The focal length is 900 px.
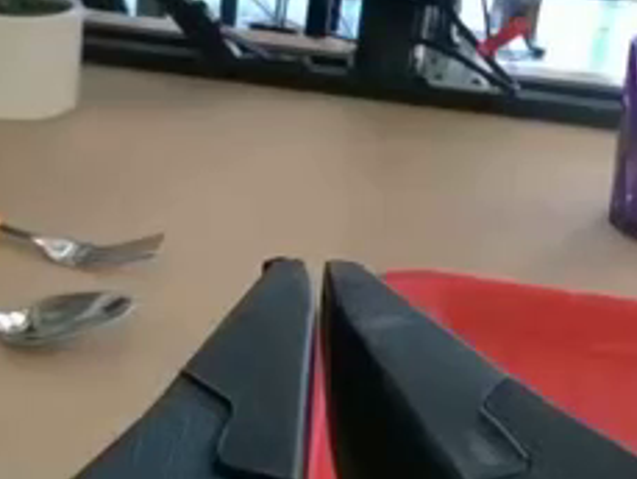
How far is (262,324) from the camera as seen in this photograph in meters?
0.088

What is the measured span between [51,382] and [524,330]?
0.218 m

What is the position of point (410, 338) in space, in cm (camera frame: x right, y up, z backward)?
(0.8, -0.9, -8.5)

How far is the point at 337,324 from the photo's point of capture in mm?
93

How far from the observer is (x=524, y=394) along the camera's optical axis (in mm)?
76

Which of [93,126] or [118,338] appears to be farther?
[93,126]

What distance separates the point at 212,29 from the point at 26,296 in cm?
39.2

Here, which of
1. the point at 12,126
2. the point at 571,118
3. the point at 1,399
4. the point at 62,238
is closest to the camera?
the point at 1,399

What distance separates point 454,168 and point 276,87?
0.197 metres

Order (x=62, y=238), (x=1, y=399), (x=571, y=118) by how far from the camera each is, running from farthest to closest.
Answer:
(x=571, y=118) → (x=62, y=238) → (x=1, y=399)

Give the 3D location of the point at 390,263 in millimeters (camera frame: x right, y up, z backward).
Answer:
(39, -12, -509)

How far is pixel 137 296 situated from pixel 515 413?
0.385 meters

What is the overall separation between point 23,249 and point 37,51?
0.683 feet

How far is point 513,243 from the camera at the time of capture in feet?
1.808

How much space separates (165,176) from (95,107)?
14.1cm

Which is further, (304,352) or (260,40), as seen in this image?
(260,40)

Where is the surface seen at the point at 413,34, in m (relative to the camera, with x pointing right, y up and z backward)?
(0.077, 0.170, -0.747)

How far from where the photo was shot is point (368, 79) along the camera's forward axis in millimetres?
763

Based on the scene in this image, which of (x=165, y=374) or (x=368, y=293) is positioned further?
(x=165, y=374)

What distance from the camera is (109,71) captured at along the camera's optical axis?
2.503ft

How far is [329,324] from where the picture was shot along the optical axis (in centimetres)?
9.5

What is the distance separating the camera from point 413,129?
716 mm

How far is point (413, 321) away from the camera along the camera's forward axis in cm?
8.9
